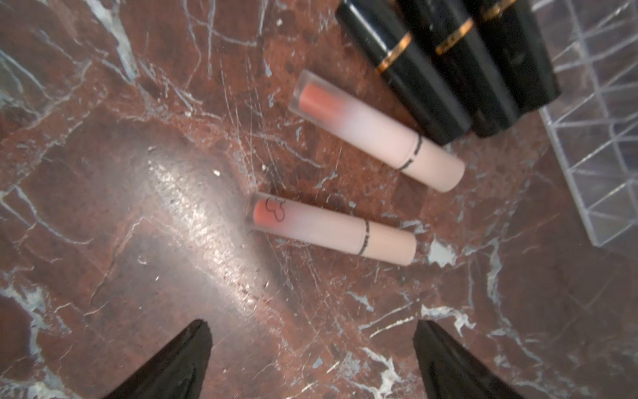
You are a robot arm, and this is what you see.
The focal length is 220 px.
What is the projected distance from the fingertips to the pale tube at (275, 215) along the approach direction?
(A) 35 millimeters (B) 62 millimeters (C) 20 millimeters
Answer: A
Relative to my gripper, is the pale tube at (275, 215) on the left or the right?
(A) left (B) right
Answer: A
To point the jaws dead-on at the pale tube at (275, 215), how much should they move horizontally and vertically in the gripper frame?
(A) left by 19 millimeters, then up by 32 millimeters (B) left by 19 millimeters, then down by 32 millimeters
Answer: A
